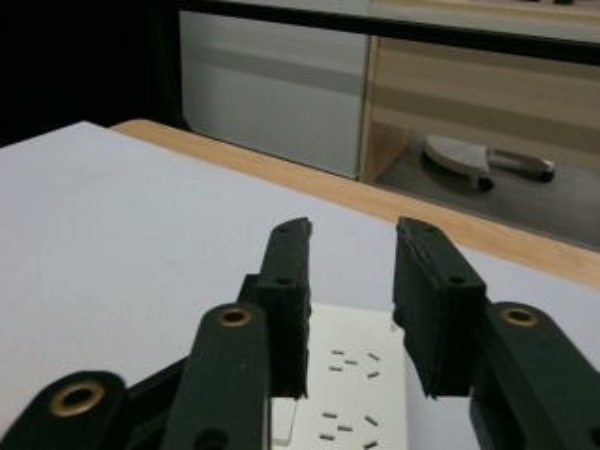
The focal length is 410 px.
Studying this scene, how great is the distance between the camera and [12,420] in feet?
0.817

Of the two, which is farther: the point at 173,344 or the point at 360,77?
the point at 360,77

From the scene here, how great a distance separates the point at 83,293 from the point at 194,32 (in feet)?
5.347

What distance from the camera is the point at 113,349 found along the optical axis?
29.1 centimetres

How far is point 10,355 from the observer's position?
11.32 inches

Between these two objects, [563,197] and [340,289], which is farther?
[563,197]

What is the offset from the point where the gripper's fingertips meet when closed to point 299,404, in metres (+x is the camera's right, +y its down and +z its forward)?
(-0.014, 0.095, 0.119)

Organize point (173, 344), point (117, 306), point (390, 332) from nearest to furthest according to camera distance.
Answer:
point (390, 332) → point (173, 344) → point (117, 306)

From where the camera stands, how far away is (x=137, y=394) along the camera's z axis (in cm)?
6.4

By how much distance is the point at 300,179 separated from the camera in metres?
0.541

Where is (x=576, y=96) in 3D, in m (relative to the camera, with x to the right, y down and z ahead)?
(0.809, -0.376, 1.148)

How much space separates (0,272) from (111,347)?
14.6 centimetres

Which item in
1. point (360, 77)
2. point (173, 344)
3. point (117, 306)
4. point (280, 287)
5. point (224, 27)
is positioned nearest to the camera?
point (280, 287)

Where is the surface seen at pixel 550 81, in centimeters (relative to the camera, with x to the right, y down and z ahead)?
(74.0, -42.4, 116.3)

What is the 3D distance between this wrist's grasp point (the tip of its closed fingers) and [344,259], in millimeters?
268

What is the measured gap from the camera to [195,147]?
2.040 ft

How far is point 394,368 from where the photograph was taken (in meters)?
0.251

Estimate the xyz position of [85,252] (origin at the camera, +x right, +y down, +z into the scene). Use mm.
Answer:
(-197, 25, 383)

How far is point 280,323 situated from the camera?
76mm

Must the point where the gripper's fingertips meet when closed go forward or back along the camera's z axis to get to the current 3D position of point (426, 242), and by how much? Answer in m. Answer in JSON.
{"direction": "back", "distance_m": 0.023}

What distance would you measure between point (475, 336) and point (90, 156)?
0.581 m

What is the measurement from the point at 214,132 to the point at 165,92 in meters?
0.331

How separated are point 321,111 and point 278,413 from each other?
4.779ft

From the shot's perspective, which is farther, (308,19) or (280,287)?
(308,19)

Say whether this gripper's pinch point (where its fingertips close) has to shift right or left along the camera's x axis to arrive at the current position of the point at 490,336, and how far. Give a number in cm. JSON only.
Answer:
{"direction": "right", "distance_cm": 1.8}

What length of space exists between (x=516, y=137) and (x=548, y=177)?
0.640 meters

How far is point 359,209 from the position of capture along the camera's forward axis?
1.577 ft
